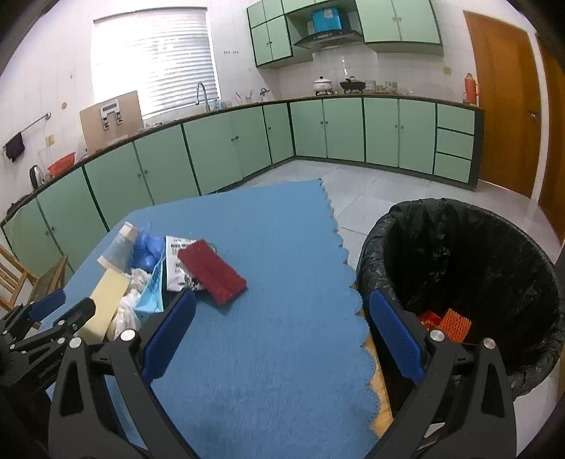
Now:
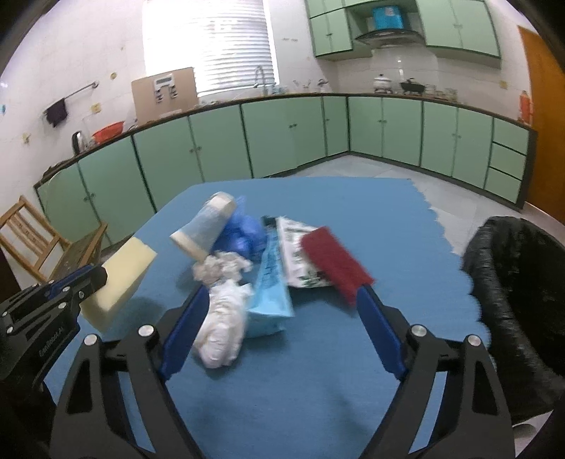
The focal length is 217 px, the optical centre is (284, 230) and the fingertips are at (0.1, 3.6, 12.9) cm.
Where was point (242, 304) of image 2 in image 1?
[134, 305]
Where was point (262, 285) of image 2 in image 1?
[151, 291]
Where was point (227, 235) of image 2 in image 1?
[138, 255]
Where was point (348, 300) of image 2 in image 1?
[216, 300]
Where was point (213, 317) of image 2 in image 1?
[117, 316]
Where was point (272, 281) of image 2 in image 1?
[157, 287]
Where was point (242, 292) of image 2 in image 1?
[138, 297]
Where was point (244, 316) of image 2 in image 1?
[133, 313]
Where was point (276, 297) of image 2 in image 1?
[156, 299]
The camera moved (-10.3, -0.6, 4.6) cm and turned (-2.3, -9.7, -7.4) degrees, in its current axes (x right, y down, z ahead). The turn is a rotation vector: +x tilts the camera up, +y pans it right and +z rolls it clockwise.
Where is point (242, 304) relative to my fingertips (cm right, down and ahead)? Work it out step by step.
In image 1: (134, 305)
Lens distortion: too large to triangulate
Depth by eye ≈ 16.5 cm
Right of the camera ≈ -3.3 cm
Down from the camera ≈ 5.9 cm
From the fingertips = (right, down, depth) - fingertips = (-3.3, 5.9, 16.5) - (0.1, 3.6, 12.9) = (-3.4, 2.3, 3.6) cm
Would the fingertips close on that exact spot? no
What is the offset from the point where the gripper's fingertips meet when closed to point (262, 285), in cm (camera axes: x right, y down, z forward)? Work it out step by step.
In image 1: (151, 291)
Lens distortion: too large to triangulate
Depth by eye ≈ 18.2 cm
Right of the camera = (x - centre x) × depth / focal length = (262 - 284) × 18.2 / 217 = -1.8 cm
Down from the camera = (y - centre y) × depth / focal length = (285 - 230) × 18.2 / 217 = 4.6 cm
From the fingertips = (right, down, depth) - fingertips = (-1.8, 4.6, 18.2) - (0.1, 3.6, 12.9) = (-1.9, 1.0, 5.3) cm
Would the fingertips close on that exact spot? no
